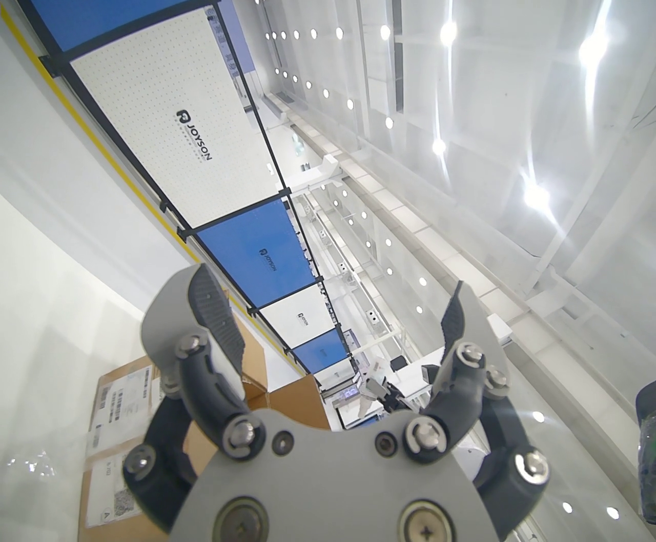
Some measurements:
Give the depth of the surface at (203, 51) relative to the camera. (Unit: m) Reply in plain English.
Depth: 1.61 metres.
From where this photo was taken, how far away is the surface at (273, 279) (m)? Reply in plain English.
Roughly 3.22 metres.
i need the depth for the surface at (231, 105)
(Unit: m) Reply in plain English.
Looks like 1.88 metres.
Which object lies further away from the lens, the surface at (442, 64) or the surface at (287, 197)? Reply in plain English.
That's the surface at (442, 64).
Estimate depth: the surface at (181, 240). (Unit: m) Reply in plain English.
The depth is 2.34 metres.
